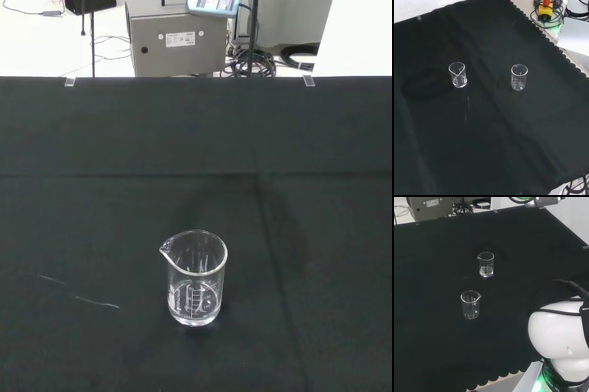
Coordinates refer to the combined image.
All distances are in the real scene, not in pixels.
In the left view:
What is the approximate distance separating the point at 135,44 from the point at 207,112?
1.44 m

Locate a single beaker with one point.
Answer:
[194,278]

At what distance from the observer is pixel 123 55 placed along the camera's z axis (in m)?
2.92

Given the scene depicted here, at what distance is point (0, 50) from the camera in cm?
290.2

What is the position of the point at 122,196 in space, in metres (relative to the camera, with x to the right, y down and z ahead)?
(-0.112, 0.001, 0.764)

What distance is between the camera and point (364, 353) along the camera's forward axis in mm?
571

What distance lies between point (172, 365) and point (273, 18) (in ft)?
8.54

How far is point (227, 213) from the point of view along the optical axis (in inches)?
29.19

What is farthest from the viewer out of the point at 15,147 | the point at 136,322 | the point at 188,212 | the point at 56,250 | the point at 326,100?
the point at 326,100

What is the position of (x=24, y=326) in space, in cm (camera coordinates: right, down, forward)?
(-19.8, 15.2, 57.9)

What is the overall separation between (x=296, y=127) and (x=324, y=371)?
1.646 ft

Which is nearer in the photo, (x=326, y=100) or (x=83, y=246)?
(x=83, y=246)

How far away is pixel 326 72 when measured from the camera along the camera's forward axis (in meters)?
2.06

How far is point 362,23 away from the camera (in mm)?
1813

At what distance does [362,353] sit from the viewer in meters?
0.57

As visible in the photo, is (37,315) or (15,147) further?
(15,147)

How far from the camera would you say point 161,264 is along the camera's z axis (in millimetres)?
660

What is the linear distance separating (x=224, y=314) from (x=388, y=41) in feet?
4.66
